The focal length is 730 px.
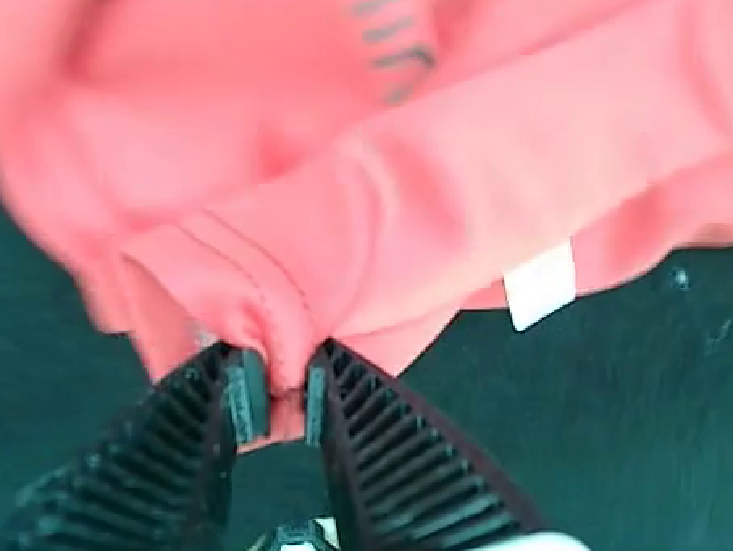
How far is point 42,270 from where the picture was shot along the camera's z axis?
177 millimetres

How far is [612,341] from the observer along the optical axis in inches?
8.10

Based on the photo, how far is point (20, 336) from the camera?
0.612ft

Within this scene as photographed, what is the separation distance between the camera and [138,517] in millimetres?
87

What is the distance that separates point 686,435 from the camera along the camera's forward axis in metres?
0.229

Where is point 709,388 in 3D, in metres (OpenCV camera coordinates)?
(0.099, 0.032, 0.217)

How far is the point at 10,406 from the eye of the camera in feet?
0.656

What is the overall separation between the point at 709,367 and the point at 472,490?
14.6 cm

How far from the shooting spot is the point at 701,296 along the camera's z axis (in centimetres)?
19.8

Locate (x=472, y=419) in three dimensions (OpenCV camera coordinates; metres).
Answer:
(0.032, 0.043, 0.222)

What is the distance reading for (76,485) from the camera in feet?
0.290

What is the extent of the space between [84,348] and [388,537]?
131mm

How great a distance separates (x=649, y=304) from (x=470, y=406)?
0.190ft

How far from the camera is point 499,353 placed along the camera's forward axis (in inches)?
8.16

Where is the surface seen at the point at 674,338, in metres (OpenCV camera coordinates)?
(0.084, 0.017, 0.206)
